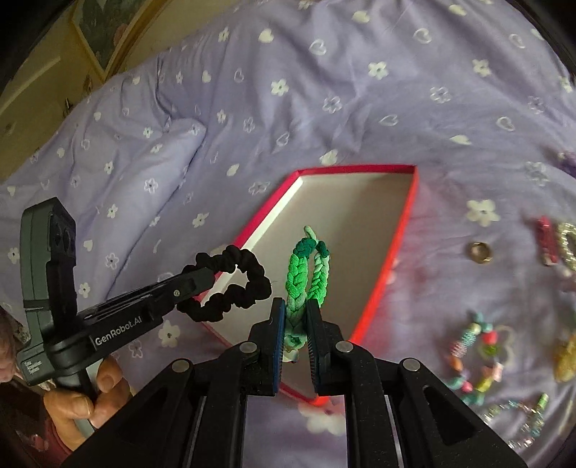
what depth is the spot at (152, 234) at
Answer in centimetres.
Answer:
51.3
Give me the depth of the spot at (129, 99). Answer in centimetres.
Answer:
55.3
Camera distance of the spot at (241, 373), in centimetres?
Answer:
6.4
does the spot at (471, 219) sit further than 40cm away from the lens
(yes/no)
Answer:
No
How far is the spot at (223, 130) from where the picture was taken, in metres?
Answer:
0.591
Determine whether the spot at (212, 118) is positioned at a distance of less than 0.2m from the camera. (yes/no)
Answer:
No
